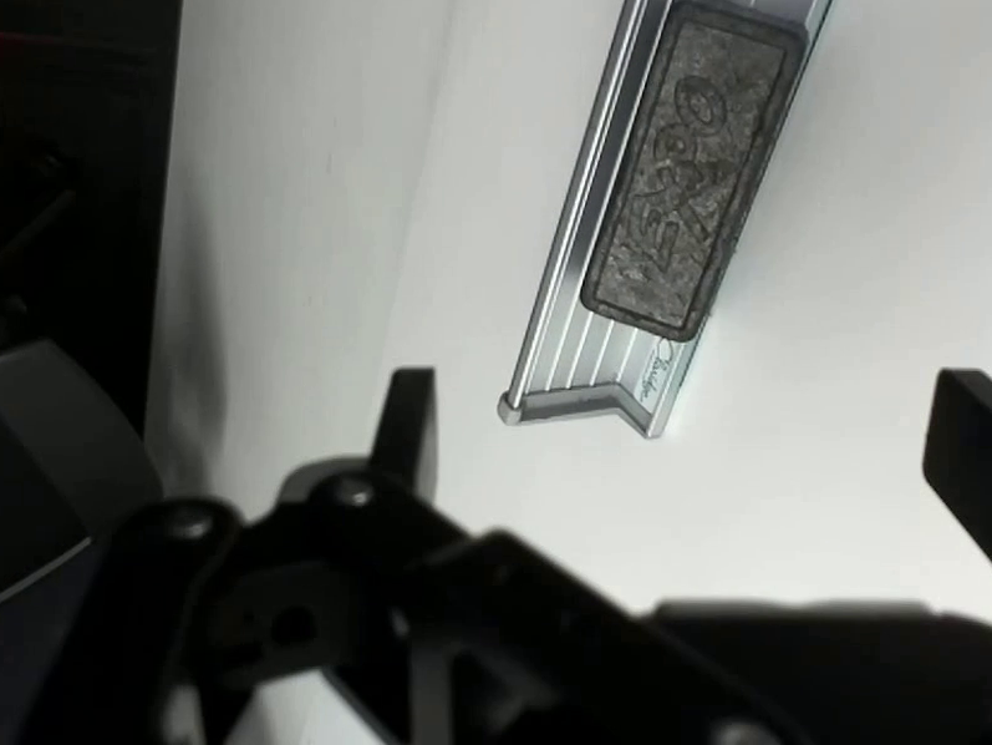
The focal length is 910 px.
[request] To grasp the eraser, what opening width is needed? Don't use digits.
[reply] five centimetres
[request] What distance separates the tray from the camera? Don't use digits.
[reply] forty-two centimetres
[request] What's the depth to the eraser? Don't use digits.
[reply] thirty-five centimetres
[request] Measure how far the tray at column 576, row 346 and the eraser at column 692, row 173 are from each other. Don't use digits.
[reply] eleven centimetres
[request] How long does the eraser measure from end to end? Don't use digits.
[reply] thirteen centimetres
